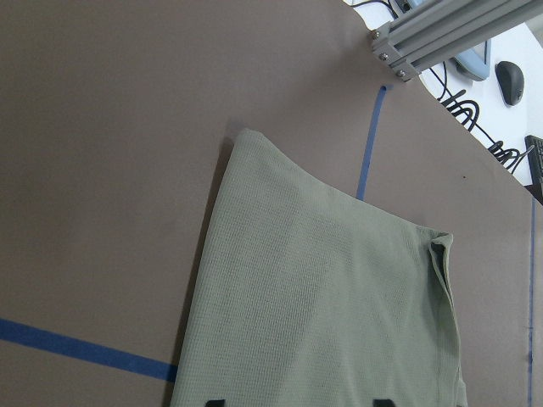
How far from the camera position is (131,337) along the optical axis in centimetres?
24.7

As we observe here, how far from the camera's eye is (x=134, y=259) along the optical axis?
10.10 inches

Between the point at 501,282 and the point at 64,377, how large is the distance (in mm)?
553

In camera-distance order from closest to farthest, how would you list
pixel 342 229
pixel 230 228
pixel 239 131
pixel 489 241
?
pixel 230 228 → pixel 239 131 → pixel 342 229 → pixel 489 241

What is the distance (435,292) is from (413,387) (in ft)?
0.357

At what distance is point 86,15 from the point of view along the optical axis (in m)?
0.266

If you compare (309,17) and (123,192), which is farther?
(309,17)

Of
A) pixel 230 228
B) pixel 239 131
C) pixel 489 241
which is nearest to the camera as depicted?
pixel 230 228

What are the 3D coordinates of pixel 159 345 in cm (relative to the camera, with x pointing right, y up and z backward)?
(-7.4, -9.1, -25.7)

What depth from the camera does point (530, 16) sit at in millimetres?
363

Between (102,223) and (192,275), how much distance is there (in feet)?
0.233

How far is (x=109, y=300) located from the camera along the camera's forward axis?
0.243 m

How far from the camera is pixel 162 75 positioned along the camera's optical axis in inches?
11.50

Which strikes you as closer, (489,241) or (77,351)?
(77,351)

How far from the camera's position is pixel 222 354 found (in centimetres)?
28.0

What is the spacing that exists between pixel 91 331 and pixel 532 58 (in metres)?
1.318

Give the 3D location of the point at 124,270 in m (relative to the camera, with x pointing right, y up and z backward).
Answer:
(-0.094, -0.041, -0.252)

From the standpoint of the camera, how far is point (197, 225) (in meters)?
0.289

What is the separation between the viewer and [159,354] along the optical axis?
25.6 cm

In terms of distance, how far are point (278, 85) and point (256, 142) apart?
6.6 centimetres

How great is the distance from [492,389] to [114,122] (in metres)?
0.528

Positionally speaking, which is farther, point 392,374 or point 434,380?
point 434,380

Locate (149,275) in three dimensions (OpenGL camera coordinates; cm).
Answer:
(-8.1, -4.6, -26.1)
